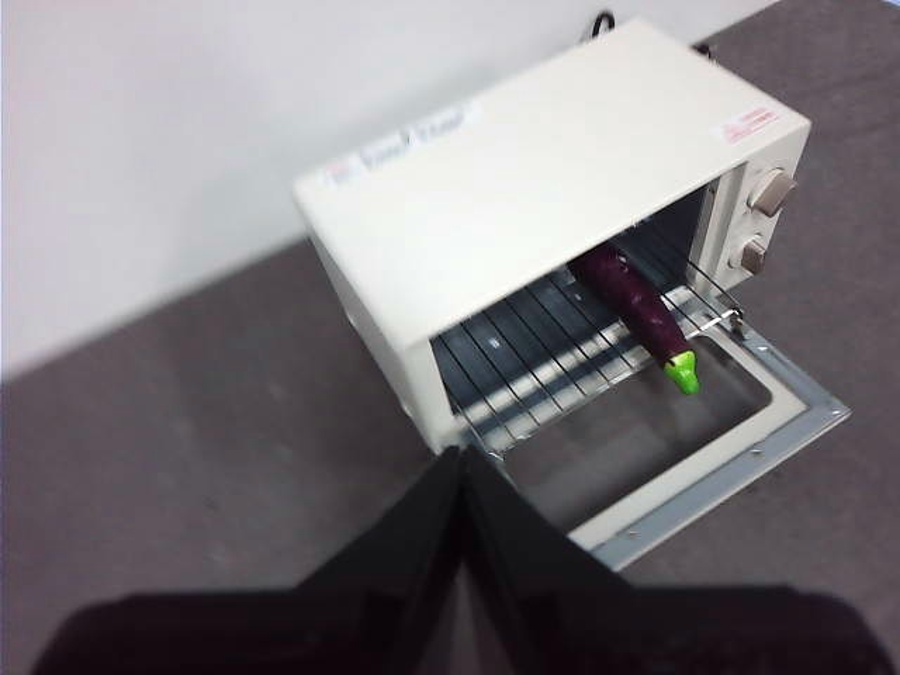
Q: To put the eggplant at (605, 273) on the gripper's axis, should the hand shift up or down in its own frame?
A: down
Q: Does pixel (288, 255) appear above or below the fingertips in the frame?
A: above
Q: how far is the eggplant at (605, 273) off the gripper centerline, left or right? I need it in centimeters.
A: right by 11.9
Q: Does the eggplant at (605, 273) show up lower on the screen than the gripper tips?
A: no
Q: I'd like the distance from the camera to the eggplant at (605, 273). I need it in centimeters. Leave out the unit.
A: 53.2
